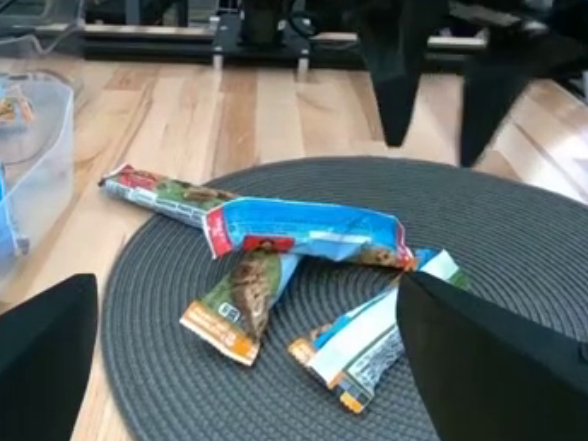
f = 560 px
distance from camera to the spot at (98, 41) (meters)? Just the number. 0.711
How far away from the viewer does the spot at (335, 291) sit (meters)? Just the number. 0.343
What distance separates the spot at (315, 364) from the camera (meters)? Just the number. 0.273
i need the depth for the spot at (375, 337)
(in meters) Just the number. 0.285
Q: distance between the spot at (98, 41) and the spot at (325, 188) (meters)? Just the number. 0.445
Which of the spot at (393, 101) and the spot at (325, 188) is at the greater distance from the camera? spot at (325, 188)
